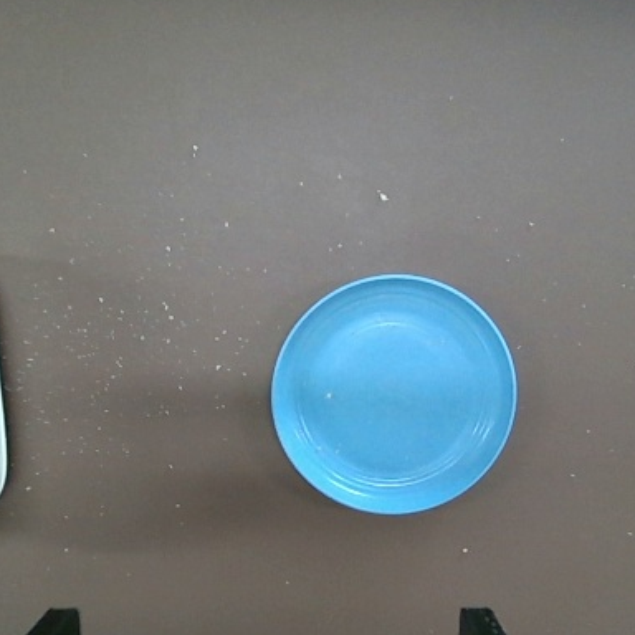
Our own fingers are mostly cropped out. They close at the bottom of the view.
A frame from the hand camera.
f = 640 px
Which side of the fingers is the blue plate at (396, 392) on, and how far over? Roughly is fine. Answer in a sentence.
Centering the tool tip on the blue plate calls for a sideways translation of 8 centimeters right.
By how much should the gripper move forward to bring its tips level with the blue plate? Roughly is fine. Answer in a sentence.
The forward distance from the fingertips along the gripper's axis to the blue plate is 37 centimeters.
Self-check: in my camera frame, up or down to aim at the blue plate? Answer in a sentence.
For the fingers to point right at the blue plate, the wrist-cam view says move up.
